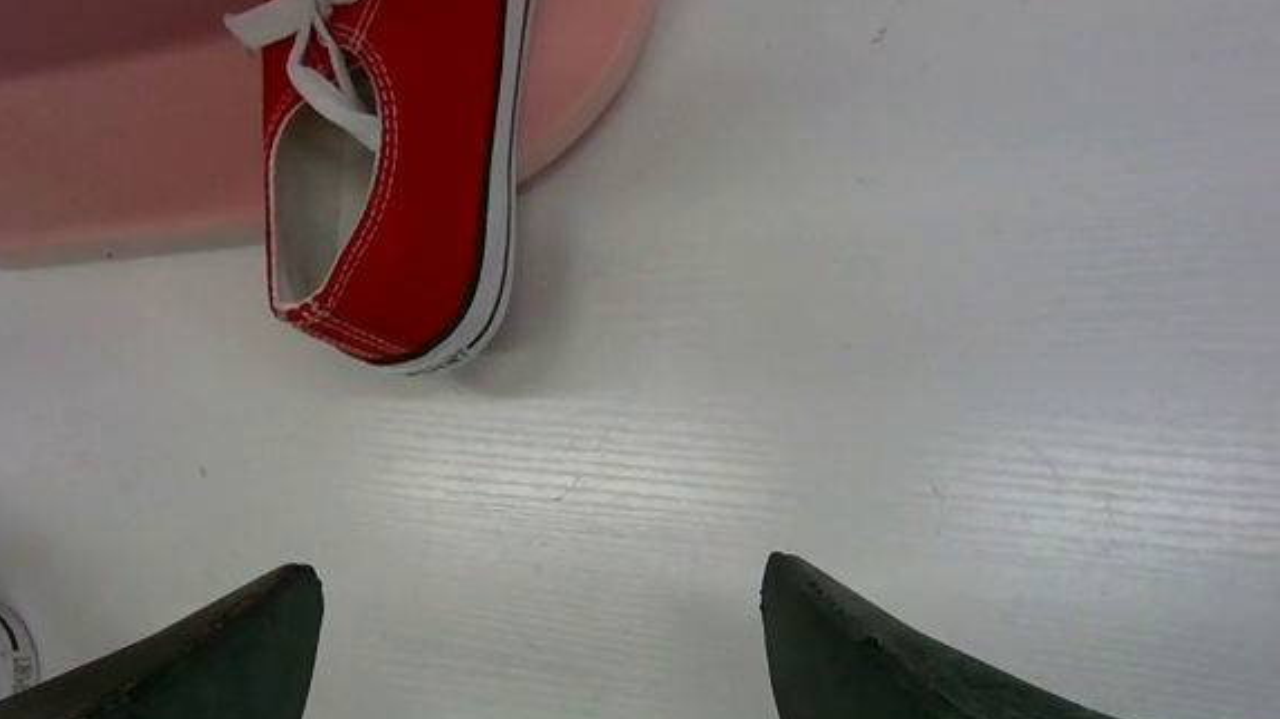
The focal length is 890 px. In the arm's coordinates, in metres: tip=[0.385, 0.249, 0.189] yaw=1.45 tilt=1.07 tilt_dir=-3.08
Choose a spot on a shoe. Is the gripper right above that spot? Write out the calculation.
Shoe: at (389, 30)
Going straight down, the gripper lands at: (707, 595)
Error right in the picture ≈ -0.067 m
Error up in the picture ≈ 0.158 m
Picture right, in the arm's axes = (cos(yaw), sin(yaw)) = (cos(1.45), sin(1.45)) = (0.121, 0.993)
Picture up, in the arm's axes = (-sin(yaw), cos(yaw)) = (-0.993, 0.121)
Move = error right × picture right + error up × picture up = -0.067 × (0.121, 0.993) + 0.158 × (-0.993, 0.121) = (-0.165, -0.047) m
New position = tip + move = (0.385, 0.249) + (-0.165, -0.047) = (0.220, 0.202) m
Length of the move = √((-0.165)² + (-0.047)²) = 0.172 m
Lined up (within 0.02 m)? 0.172 ≥ 0.02, so no
